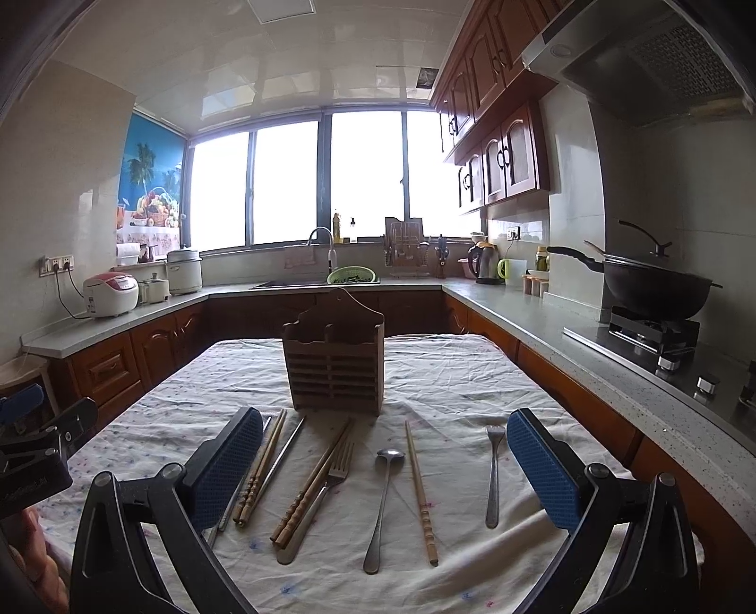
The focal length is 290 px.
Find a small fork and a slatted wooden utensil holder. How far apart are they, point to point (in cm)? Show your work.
Small fork: pixel (493, 473), depth ≈ 28.5 cm
Slatted wooden utensil holder: pixel (334, 362), depth ≈ 41.3 cm
Gap across the image ≈ 22.7 cm
Depth gap = 41.3 − 28.5 = 12.8 cm
Distance = √(gap across the image² + depth gap²) = √(22.7² + 12.8²) = 26.1 cm
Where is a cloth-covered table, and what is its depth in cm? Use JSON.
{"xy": [449, 378], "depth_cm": 54.0}
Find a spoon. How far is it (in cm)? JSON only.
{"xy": [384, 501], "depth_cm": 25.7}
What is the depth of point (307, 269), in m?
2.07
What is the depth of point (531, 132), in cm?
87.4
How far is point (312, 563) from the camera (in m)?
0.18
